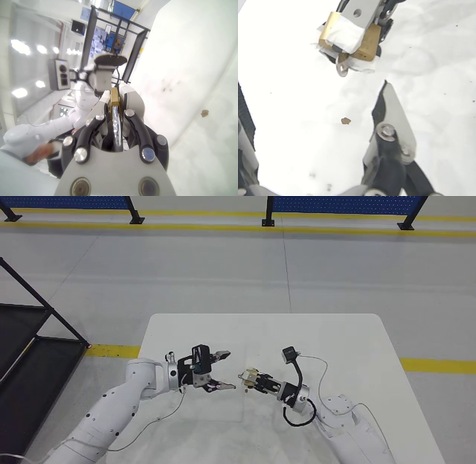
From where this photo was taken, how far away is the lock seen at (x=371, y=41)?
143 mm or so.
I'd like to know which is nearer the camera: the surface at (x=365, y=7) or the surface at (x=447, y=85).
The surface at (x=365, y=7), by the look of it.
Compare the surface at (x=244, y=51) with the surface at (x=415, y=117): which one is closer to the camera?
The closer one is the surface at (x=415, y=117).
